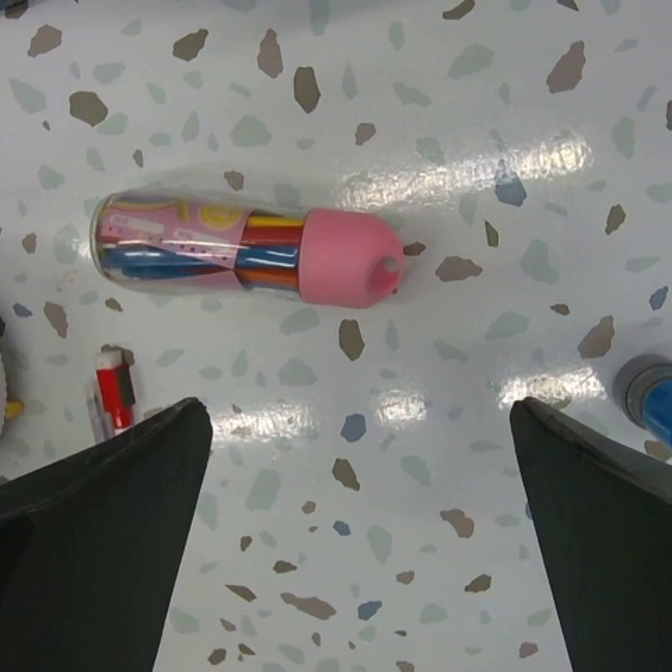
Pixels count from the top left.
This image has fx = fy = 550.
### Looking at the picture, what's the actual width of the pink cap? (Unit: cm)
About 4.4 cm, judging by the image.

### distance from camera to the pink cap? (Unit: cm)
It's 22.4 cm away.

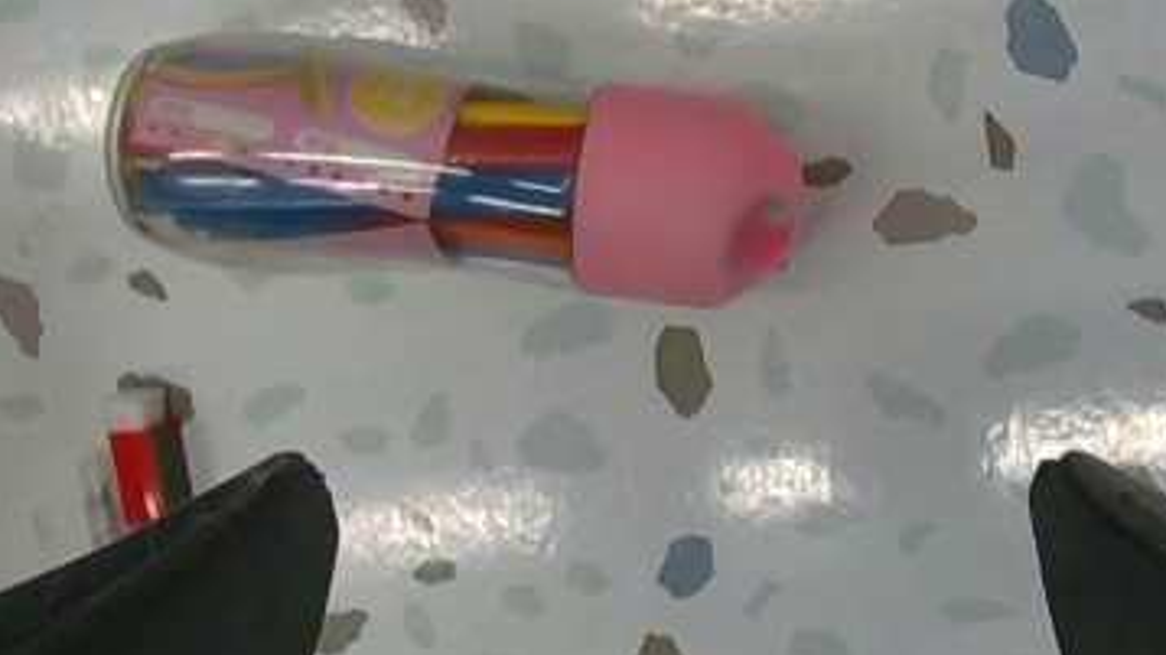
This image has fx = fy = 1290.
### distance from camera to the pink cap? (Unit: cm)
It's 23.5 cm away.

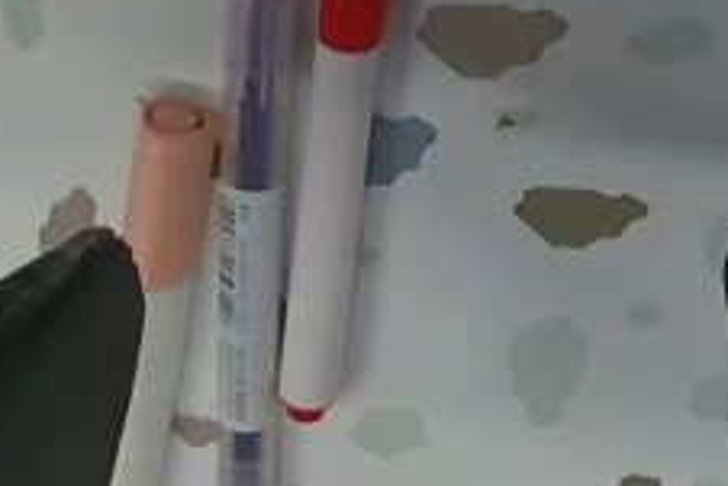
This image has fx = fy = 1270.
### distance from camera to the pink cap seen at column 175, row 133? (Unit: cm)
It's 19.2 cm away.

